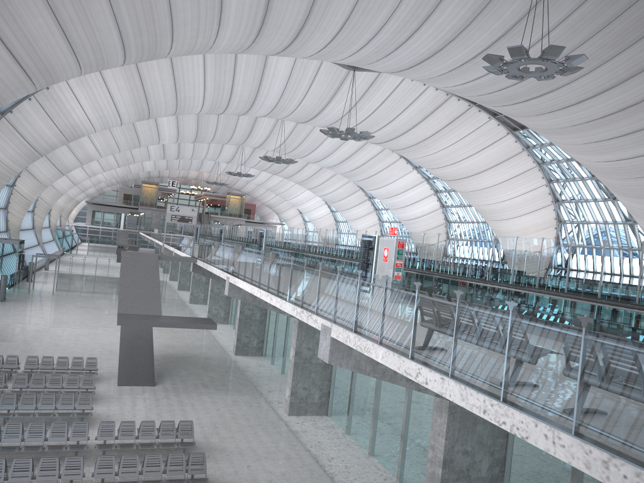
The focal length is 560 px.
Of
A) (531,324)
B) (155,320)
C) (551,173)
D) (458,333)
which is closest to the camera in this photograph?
(531,324)

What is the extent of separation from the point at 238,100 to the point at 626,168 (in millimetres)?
27953

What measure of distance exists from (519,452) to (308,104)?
36866 mm

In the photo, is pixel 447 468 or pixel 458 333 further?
pixel 447 468

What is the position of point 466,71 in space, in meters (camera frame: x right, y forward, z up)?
(8.12, 31.24, 9.53)

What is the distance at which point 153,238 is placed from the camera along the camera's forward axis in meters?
60.9

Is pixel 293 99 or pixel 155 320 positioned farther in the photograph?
pixel 293 99

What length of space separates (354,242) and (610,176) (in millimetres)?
23419

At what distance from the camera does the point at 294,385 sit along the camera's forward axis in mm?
20797

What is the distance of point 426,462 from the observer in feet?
48.5

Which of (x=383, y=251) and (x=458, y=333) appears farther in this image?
(x=383, y=251)

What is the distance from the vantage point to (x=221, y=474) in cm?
1492

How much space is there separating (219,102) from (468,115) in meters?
19.9

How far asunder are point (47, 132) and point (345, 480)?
3346 centimetres

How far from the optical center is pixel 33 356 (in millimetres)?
21644

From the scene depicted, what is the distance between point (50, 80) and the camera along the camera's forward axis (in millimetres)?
24903

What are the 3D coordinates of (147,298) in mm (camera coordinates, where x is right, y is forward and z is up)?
(-7231, 23108, -2358)

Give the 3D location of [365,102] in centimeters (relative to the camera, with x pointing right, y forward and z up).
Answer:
(347, 4429, 1106)

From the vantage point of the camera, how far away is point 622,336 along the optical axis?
4539mm

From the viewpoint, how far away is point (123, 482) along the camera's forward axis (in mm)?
12999

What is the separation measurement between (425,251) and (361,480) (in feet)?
25.7

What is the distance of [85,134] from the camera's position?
138 ft

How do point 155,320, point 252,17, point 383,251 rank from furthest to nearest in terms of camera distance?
point 252,17 → point 155,320 → point 383,251
